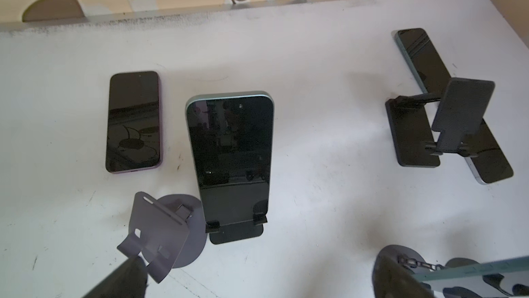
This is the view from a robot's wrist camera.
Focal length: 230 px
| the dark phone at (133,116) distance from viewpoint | 332 mm |
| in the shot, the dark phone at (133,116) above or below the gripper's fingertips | above |
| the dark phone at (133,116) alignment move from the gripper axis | left: 186 mm, down: 37 mm |
